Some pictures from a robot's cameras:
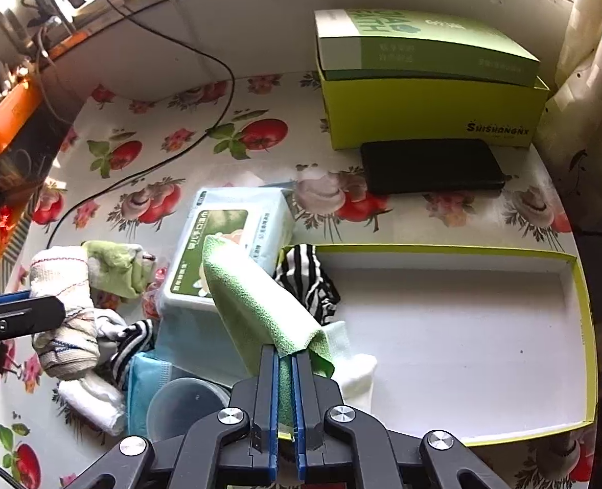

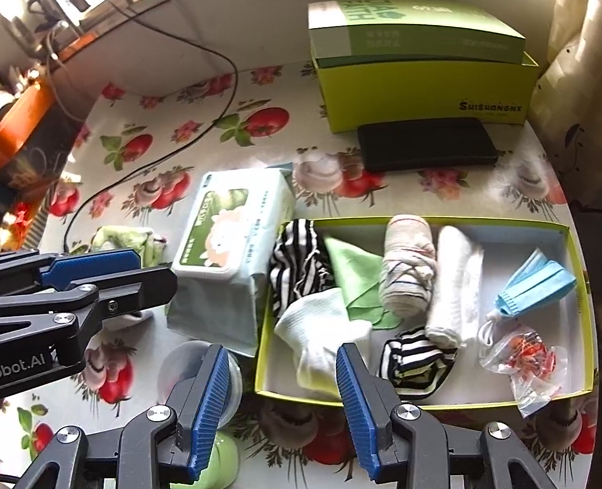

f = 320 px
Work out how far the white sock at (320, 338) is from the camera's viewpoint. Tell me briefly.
Close to 21.9 cm.
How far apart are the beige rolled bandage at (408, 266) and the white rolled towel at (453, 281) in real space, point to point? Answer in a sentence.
The distance is about 4.0 cm.
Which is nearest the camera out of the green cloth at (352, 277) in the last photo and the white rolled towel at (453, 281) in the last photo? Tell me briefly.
The white rolled towel, it seems.
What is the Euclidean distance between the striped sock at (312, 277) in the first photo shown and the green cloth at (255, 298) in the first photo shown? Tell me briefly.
About 10.4 cm apart.
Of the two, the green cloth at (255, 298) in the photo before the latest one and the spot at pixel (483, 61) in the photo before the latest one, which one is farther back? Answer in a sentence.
The spot at pixel (483, 61) in the photo before the latest one is further.
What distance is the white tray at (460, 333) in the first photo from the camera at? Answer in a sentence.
I'd estimate 23.2 cm.
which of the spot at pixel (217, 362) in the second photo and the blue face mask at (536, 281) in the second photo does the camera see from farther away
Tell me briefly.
The blue face mask at (536, 281) in the second photo.
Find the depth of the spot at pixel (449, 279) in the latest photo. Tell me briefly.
About 22.3 cm from the camera.
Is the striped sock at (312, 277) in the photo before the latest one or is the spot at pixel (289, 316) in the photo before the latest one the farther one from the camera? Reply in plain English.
Probably the striped sock at (312, 277) in the photo before the latest one.
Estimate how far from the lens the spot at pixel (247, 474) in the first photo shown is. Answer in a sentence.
The depth is 6.0 cm.
